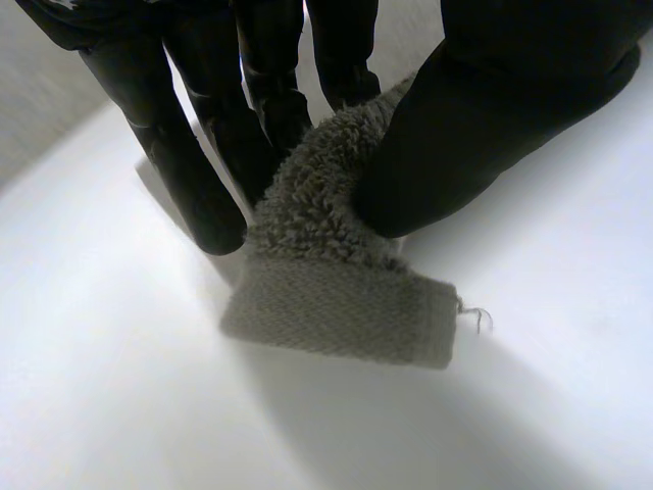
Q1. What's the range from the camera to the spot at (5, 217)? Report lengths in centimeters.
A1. Looks like 49.7 centimeters.

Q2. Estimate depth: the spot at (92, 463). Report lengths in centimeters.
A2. The camera is 20.7 centimeters from the spot at (92, 463).

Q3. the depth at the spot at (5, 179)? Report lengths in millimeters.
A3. It's roughly 569 millimeters from the lens.

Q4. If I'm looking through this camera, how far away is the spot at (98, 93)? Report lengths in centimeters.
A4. Its depth is about 59.0 centimeters.

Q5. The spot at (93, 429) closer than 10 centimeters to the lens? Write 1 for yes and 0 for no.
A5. 0

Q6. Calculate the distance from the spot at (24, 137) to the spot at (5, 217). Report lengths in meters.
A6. About 0.138 meters.

